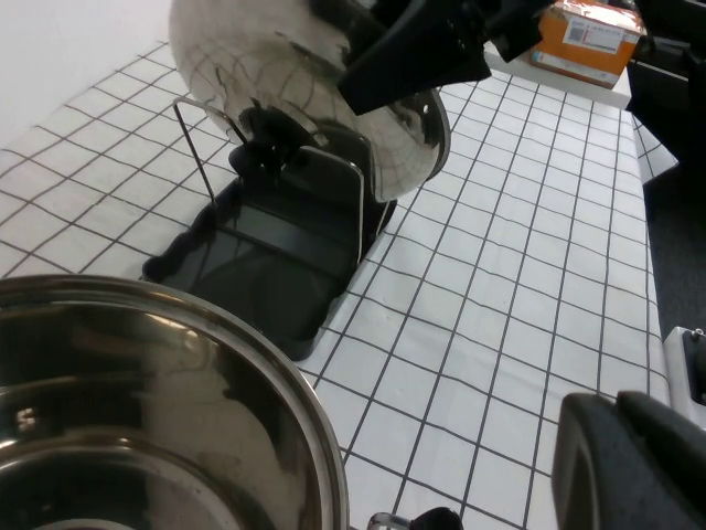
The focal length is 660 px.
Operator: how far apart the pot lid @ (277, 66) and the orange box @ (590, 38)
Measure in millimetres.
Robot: 644 mm
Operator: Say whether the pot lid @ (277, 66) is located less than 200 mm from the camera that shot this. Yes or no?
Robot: No
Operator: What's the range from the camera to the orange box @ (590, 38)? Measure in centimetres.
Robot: 87.3 cm
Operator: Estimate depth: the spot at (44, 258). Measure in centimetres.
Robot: 51.2 cm
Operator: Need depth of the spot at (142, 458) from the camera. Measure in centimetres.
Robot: 37.0 cm
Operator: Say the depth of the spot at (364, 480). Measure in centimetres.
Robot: 42.1 cm
